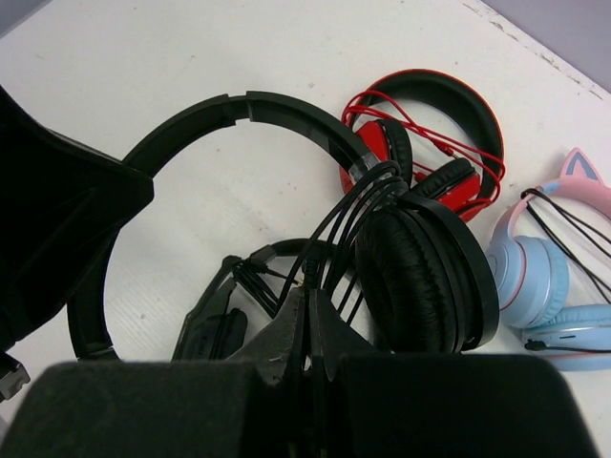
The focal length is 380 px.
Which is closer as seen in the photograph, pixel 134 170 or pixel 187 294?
pixel 134 170

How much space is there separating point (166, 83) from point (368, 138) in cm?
24.7

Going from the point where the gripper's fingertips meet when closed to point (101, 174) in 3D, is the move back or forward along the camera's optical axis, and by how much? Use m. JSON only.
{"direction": "back", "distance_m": 0.020}

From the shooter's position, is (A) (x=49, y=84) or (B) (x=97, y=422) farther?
(A) (x=49, y=84)

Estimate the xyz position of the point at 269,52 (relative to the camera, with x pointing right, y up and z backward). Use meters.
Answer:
(-0.048, 0.212, -0.441)

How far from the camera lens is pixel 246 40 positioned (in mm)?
443

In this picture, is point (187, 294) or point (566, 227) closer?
point (187, 294)

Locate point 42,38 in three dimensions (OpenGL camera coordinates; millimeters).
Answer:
(-310, 224, -430)

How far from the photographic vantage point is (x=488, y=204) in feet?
1.16

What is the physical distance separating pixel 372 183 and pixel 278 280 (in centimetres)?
23.3

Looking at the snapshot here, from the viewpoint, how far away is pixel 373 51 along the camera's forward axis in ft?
1.47

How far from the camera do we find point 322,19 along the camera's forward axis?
0.46m

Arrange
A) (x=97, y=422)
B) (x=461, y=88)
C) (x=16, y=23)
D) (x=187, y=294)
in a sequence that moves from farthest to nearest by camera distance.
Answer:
(x=16, y=23) → (x=461, y=88) → (x=187, y=294) → (x=97, y=422)

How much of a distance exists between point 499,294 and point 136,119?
409mm

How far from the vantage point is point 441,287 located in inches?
5.24

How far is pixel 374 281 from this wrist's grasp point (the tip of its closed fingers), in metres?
0.03

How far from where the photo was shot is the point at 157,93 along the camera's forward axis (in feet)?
1.38

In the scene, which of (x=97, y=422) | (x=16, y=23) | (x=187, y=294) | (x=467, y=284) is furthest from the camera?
(x=16, y=23)

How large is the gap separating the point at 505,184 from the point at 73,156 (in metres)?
0.42

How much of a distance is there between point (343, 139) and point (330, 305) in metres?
0.07

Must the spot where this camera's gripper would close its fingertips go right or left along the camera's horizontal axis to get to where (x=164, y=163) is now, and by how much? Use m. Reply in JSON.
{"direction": "left", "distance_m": 0.063}

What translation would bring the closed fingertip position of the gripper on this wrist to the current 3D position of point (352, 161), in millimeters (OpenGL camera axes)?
(20, 53, -9)

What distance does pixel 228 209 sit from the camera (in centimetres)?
39.5

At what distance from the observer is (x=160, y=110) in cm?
41.7

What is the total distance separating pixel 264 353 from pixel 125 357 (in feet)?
1.10

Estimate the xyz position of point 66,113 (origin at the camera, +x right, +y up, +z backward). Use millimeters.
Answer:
(-270, 131, -410)

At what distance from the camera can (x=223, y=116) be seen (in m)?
0.16
